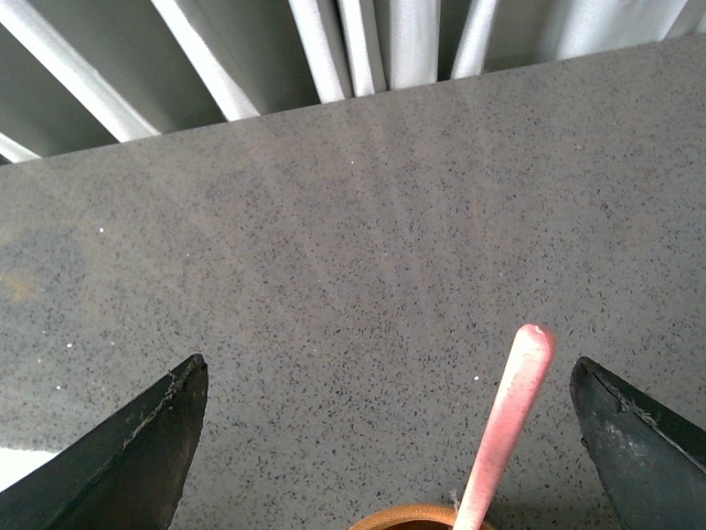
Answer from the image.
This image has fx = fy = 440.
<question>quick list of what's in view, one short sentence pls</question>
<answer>A pink stick, part of an orange-brown rim, two dark gripper fingers, a grey surface and a pale curtain.</answer>
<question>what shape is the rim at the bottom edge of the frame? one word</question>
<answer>Round</answer>
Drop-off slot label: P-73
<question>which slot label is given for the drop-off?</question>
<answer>Slot P-73</answer>
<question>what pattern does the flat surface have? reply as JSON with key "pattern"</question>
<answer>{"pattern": "speckled"}</answer>
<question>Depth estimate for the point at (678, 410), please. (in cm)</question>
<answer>24.9 cm</answer>
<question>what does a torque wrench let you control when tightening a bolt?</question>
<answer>How much torque is applied</answer>
